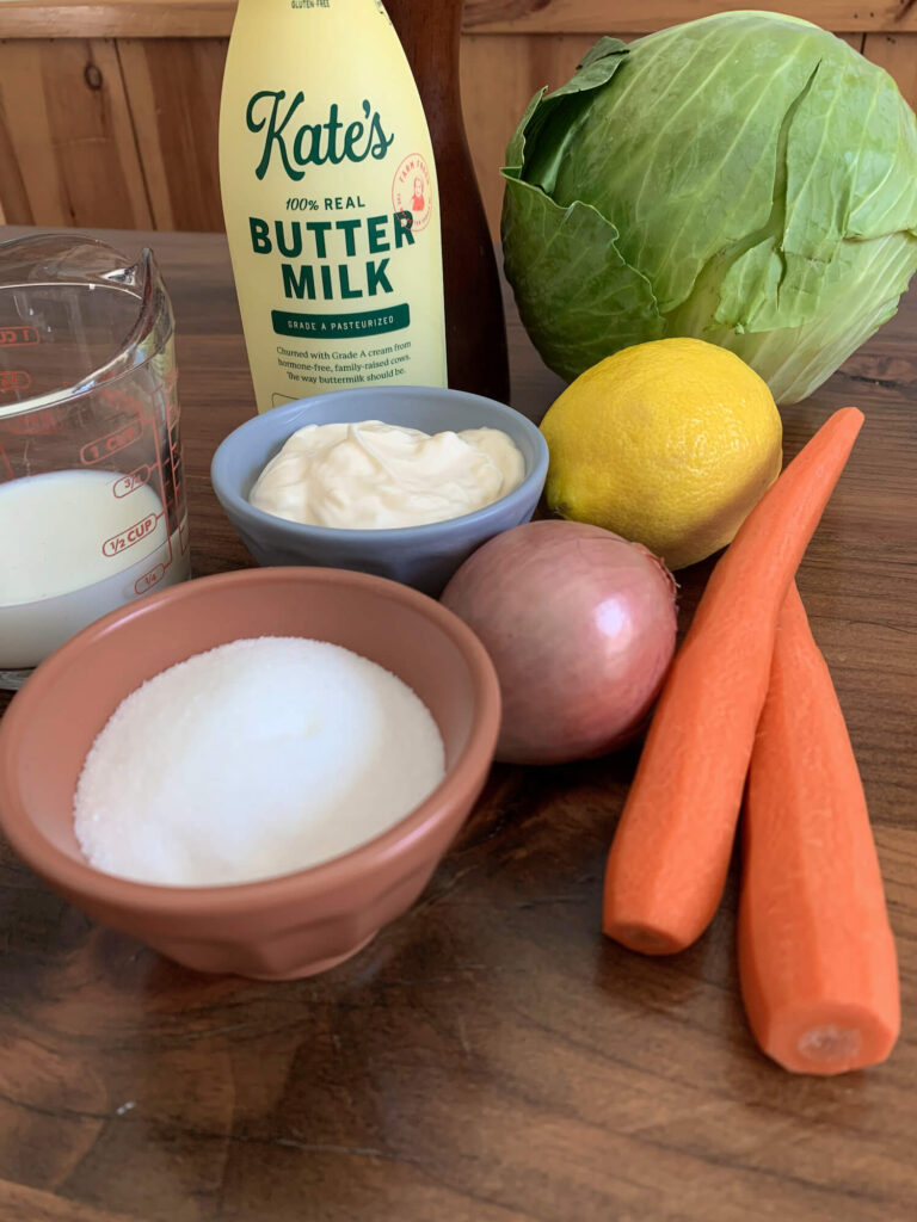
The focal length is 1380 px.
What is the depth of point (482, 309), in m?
0.541
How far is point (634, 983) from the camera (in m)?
0.334
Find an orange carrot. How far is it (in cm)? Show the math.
Position in the image: (713, 715)
Opposite edges: (635, 950), (849, 407)
Size in pixels = sqrt((849 - 635)^2 + (950 - 407)^2) = 584 px
True size: about 15.4 cm
Depth = focal length * true size / size in pixels = 1380 * 15.4 / 584 = 36.4 cm
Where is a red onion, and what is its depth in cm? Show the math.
Position in the image: (567, 635)
Opposite edges: (546, 520), (592, 755)
Size in pixels = sqrt((592 - 546)^2 + (755 - 520)^2) = 239 px
True size: about 6.5 cm
Depth = focal length * true size / size in pixels = 1380 * 6.5 / 239 = 37.5 cm
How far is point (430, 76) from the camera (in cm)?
49.1
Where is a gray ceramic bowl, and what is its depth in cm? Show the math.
Position in the image: (376, 548)
Opposite edges: (215, 492), (546, 474)
Size in pixels = sqrt((546 - 215)^2 + (492 - 474)^2) = 331 px
True size: about 9.9 cm
Depth = focal length * true size / size in pixels = 1380 * 9.9 / 331 = 41.3 cm
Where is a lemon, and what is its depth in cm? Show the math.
Position in the image: (664, 446)
Opposite edges: (549, 466), (781, 429)
Size in pixels = sqrt((781 - 549)^2 + (466 - 429)^2) = 235 px
True size: about 7.4 cm
Depth = focal length * true size / size in pixels = 1380 * 7.4 / 235 = 43.5 cm
